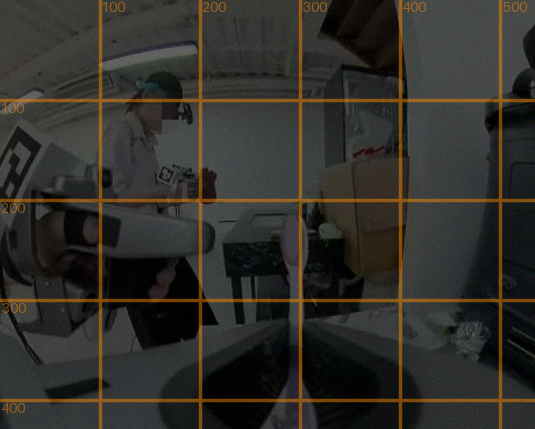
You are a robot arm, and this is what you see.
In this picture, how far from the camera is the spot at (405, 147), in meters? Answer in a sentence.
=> The spot at (405, 147) lies at roughly 1.36 meters from the camera.
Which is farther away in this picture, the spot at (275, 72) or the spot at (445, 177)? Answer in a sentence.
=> Between the spot at (275, 72) and the spot at (445, 177), the more distant from the lens is the spot at (275, 72).
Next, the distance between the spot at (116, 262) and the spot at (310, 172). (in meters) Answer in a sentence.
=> The real-world distance between the spot at (116, 262) and the spot at (310, 172) is approximately 3.24 meters.
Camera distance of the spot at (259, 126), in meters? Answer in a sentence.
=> The distance between the lens and the spot at (259, 126) is 3.15 meters.
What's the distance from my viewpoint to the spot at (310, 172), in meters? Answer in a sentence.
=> Measured from the camera, the spot at (310, 172) is 3.20 meters away.
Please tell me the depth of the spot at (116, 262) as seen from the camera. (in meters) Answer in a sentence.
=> The range from the camera to the spot at (116, 262) is 0.15 meters.
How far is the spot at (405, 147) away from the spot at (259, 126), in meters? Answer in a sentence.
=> A straight line from the spot at (405, 147) to the spot at (259, 126) would be 2.31 meters long.
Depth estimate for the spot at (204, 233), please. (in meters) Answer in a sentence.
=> The distance between the lens and the spot at (204, 233) is 0.14 meters.
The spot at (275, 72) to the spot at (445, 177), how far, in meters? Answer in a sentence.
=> As the crow flies, the spot at (275, 72) to the spot at (445, 177) is 3.19 meters.
